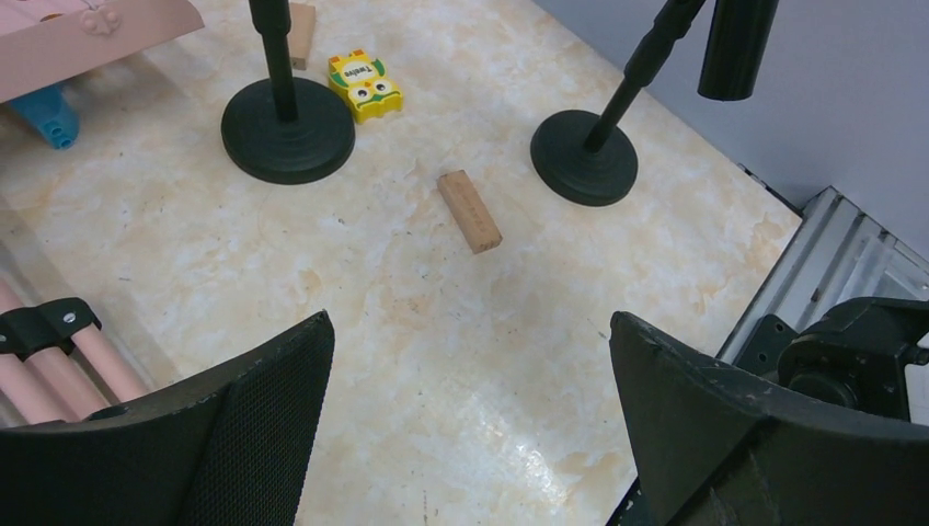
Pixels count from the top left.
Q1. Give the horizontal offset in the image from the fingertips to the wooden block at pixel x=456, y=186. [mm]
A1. left by 14 millimeters

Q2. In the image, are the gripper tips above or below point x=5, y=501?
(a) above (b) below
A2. (a) above

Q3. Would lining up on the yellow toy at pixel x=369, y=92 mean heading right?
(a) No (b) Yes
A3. (a) No

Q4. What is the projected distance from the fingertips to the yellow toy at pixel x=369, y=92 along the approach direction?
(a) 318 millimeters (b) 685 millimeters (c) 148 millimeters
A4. (a) 318 millimeters

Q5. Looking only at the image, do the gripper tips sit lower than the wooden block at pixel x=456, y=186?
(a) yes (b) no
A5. (a) yes

